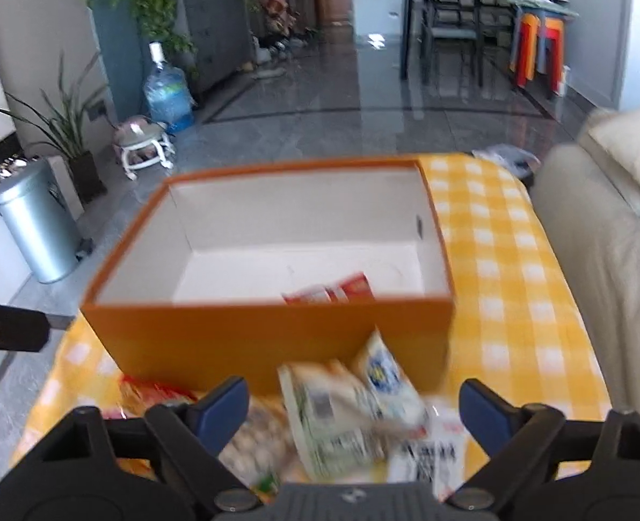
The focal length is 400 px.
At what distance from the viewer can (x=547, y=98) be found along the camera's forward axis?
217.3 centimetres

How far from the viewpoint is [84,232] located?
1.464m

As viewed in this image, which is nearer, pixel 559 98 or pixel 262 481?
pixel 262 481

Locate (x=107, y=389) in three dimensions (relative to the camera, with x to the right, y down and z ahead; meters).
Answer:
(-0.221, 0.126, 0.356)

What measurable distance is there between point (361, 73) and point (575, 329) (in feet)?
9.414

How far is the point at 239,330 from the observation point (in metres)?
0.276

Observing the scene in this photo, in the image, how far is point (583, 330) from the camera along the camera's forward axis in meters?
0.338

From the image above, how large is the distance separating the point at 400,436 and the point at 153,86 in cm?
235.0

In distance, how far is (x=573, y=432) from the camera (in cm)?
7.3

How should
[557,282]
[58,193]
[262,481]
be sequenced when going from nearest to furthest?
1. [262,481]
2. [557,282]
3. [58,193]

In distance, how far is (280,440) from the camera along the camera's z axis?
0.275 metres

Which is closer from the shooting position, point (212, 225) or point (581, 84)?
point (212, 225)

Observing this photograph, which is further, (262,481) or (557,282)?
(557,282)

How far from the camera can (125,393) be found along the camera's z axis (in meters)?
0.302

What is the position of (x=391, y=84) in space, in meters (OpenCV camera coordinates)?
(0.453, -1.185, 2.495)

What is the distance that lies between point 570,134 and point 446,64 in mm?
1538

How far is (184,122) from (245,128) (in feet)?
1.449

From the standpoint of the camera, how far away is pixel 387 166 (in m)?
0.410

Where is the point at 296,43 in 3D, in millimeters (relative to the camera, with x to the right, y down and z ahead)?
(-332, -2591, 4313)

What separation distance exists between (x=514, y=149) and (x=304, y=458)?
957 mm

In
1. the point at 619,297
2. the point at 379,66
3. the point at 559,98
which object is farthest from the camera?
the point at 379,66

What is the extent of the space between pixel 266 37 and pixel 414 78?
2.252m

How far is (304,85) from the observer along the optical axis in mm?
2685
